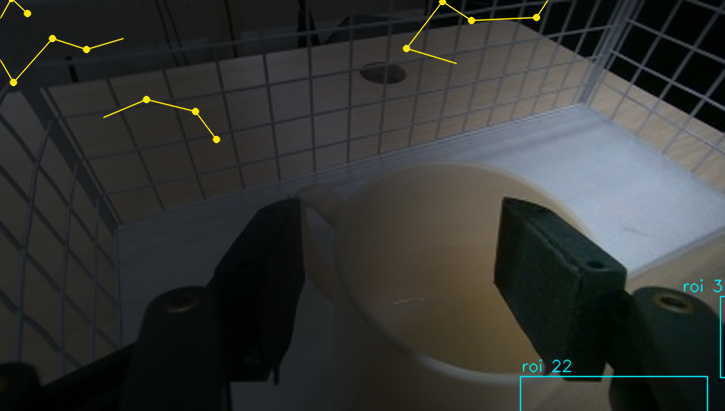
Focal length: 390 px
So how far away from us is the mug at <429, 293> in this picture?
19.2 centimeters
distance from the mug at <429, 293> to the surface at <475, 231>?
4.3 centimeters
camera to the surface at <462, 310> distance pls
19.0 centimeters
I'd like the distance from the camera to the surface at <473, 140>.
31.6 centimeters
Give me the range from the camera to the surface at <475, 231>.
16.6 centimeters
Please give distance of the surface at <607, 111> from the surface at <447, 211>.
32.1 centimeters
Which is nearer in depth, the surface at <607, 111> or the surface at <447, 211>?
the surface at <447, 211>
